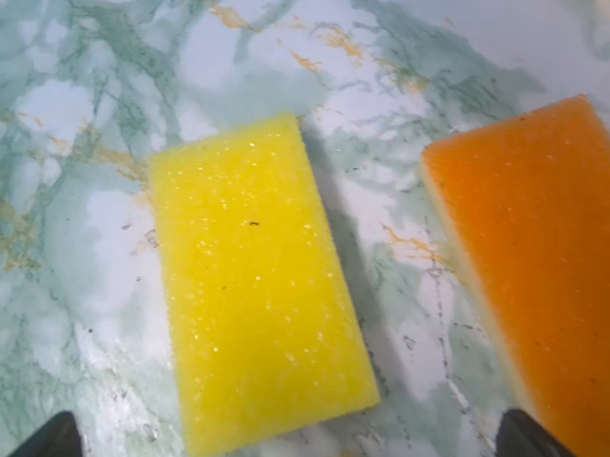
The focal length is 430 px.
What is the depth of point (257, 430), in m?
0.150
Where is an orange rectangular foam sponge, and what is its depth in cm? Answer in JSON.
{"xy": [609, 323], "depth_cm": 14.9}
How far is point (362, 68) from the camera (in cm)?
22.6
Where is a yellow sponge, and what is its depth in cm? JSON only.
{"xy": [268, 347], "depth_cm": 16.0}
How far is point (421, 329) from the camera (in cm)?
17.3
